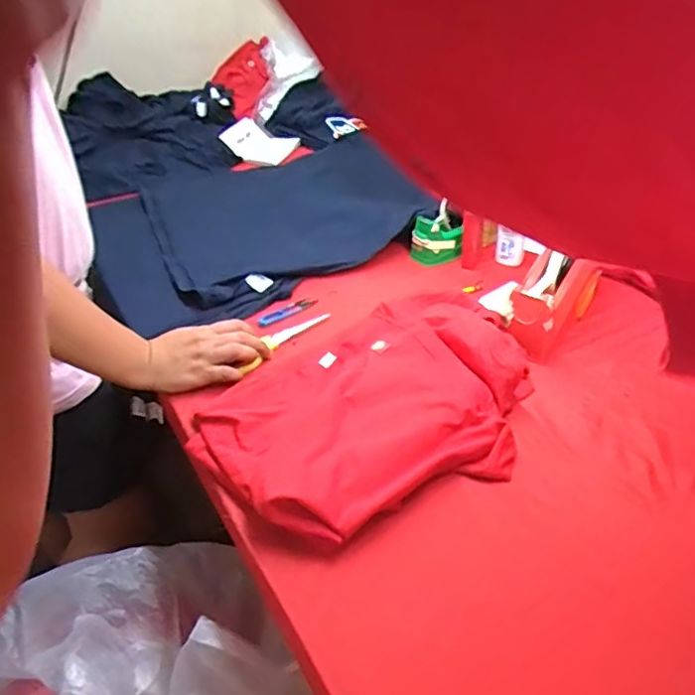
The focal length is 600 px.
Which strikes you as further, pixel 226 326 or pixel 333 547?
pixel 226 326

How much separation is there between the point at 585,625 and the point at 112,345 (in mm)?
681

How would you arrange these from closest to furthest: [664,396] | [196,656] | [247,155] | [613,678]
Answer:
1. [613,678]
2. [196,656]
3. [664,396]
4. [247,155]

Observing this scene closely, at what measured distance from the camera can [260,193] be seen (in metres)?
1.233

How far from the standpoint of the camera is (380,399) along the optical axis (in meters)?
0.693

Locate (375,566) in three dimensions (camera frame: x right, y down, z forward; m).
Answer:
(0.027, 0.209, 0.574)

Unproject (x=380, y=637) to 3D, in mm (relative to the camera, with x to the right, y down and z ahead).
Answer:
(29, 254, 527)

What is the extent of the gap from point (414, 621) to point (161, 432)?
548mm

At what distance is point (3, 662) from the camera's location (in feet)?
2.283

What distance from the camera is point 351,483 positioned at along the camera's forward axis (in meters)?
0.608

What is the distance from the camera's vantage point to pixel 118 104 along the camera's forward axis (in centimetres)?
148.2

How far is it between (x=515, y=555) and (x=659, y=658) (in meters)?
0.140

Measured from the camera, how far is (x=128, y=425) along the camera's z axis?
35.42 inches

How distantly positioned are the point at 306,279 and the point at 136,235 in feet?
0.966

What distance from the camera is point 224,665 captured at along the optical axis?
2.033 feet

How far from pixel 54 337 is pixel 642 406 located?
724 millimetres

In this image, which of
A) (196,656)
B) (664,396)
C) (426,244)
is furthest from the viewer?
(426,244)

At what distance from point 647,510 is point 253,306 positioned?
59.6 centimetres

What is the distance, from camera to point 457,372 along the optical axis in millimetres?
711

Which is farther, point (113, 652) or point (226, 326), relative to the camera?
point (226, 326)

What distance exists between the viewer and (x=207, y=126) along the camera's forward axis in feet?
4.754

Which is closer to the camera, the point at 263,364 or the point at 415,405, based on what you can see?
the point at 415,405

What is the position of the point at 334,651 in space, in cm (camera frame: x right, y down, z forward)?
(-1.1, 25.9, 51.3)
